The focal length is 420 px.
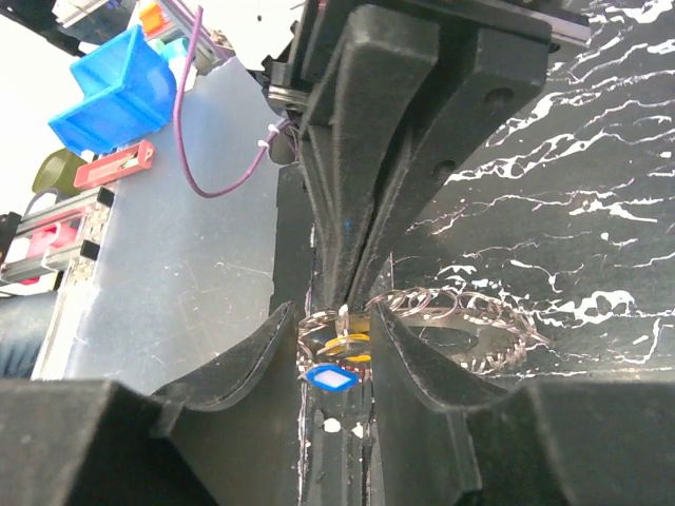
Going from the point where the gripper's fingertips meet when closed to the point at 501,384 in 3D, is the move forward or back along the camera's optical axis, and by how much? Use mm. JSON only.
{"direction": "forward", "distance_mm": 199}

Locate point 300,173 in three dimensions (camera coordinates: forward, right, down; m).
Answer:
(0.557, -0.051, -0.113)

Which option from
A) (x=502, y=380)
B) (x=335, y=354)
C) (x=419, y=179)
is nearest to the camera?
(x=419, y=179)

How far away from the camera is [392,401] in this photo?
0.091m

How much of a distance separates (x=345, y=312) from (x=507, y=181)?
0.995 ft

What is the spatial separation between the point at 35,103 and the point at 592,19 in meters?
2.547

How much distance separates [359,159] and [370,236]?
3.5 cm

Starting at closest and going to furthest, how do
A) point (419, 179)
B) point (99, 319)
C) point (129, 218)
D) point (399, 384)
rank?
point (399, 384), point (419, 179), point (99, 319), point (129, 218)

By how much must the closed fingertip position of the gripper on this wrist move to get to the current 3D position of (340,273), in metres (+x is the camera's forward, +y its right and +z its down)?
(0.019, 0.002, -0.013)

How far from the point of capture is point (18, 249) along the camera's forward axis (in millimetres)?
817

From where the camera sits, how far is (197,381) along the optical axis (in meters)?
0.078

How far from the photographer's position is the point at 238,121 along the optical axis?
67.2 centimetres

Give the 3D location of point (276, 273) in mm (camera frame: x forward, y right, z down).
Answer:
(507, -75, 20)

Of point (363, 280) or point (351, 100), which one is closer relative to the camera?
point (351, 100)

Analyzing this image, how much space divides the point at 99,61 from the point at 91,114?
0.136 meters

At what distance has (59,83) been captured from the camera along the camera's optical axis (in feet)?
7.248

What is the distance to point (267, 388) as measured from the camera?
0.084m

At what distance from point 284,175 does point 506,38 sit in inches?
19.04

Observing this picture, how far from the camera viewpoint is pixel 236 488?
0.067 meters

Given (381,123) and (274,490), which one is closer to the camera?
(274,490)

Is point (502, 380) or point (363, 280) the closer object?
point (363, 280)

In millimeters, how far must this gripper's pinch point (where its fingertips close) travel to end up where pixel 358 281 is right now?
26

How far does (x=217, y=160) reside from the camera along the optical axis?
2.155ft

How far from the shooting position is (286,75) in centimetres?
16.8

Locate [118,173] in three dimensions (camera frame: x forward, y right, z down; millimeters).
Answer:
(764, -408, -156)

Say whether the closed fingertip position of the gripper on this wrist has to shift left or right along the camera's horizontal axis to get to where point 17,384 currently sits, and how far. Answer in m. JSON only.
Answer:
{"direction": "left", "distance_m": 0.025}

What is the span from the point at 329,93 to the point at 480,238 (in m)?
0.304
